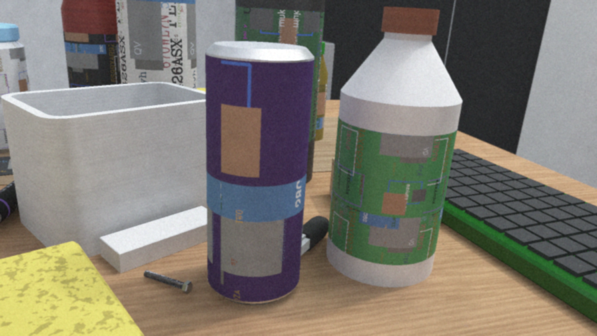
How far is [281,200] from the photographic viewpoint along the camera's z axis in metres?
0.222

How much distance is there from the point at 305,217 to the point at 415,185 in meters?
0.123

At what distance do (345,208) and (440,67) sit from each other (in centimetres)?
9.5

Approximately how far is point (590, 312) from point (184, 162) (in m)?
0.260

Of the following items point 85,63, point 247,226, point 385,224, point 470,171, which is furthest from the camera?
point 85,63

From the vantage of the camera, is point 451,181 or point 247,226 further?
point 451,181

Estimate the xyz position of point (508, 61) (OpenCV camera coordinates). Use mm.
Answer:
(1194, -607, 2556)

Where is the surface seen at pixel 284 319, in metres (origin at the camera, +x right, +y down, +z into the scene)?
(-0.007, 0.078, 0.233)

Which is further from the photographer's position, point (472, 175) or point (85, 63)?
point (85, 63)

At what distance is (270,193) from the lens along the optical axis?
218 millimetres

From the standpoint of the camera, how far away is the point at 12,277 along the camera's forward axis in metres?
0.207

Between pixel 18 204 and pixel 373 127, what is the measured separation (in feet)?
0.807

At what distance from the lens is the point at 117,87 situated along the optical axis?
13.70 inches

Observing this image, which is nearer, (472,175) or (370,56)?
(370,56)

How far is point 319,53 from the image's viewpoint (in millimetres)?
384

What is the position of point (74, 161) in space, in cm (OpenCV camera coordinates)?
(-12.7, -0.4, 25.6)

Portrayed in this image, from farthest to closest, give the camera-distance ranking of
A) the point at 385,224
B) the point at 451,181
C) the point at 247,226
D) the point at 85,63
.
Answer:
the point at 85,63 > the point at 451,181 > the point at 385,224 > the point at 247,226

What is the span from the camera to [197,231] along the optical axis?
0.297 m

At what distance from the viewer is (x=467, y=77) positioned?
9.030 ft

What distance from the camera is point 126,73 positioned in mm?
443

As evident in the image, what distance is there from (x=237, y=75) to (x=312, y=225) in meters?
0.137

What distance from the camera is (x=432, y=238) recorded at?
267 mm

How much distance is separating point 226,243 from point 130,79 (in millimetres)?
278
